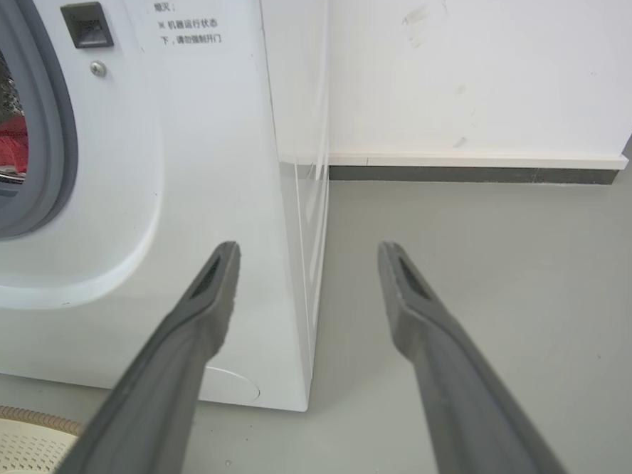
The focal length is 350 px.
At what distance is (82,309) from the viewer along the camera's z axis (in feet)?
1.109

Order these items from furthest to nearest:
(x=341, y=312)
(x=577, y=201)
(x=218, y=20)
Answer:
(x=577, y=201)
(x=341, y=312)
(x=218, y=20)

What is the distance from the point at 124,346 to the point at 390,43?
0.697m

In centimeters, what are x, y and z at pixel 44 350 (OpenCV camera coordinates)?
(-34.3, 14.3, 42.2)

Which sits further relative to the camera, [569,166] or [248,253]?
[569,166]

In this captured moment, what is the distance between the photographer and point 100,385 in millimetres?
485

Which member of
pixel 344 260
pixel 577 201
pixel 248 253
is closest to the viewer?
pixel 248 253

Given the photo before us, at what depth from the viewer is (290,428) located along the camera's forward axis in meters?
0.481

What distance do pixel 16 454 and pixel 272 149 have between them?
0.501 m

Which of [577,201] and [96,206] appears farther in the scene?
[577,201]

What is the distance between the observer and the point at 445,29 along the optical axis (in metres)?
0.665

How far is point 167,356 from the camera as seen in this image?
0.236 ft

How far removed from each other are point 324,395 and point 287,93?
1.419 ft

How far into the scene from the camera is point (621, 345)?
54.9 centimetres

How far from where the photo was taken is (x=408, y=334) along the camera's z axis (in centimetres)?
8.6

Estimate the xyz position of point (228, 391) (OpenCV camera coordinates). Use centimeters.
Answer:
(-11.2, 19.6, 44.3)

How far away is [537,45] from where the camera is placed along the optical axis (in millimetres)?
664

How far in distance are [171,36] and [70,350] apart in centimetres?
41.2

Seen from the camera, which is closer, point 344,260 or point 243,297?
point 243,297

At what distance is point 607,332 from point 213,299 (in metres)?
0.701

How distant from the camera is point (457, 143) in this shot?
816 millimetres

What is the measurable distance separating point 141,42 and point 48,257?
0.260 metres

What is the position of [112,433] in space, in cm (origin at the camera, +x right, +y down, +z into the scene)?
(-3.5, 3.3, 5.7)
